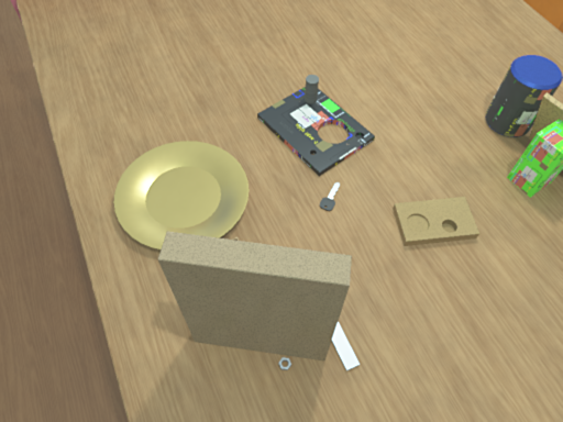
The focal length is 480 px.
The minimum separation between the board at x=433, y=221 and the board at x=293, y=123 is 110 mm.
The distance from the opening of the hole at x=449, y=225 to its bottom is 12 mm.
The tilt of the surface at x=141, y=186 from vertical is 70 degrees.
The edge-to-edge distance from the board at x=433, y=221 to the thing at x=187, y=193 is 210 mm.
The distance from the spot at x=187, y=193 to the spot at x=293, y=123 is 207 mm.
